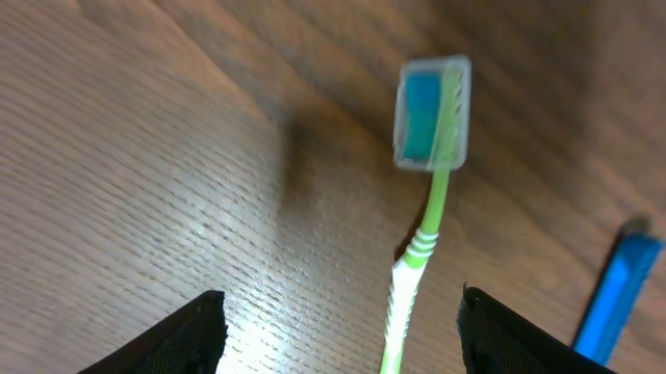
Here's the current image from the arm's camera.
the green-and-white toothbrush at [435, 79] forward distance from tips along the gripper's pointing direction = 5 centimeters
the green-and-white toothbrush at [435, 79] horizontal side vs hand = Right
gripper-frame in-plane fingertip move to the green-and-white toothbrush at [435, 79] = Right 3 centimeters / up 6 centimeters
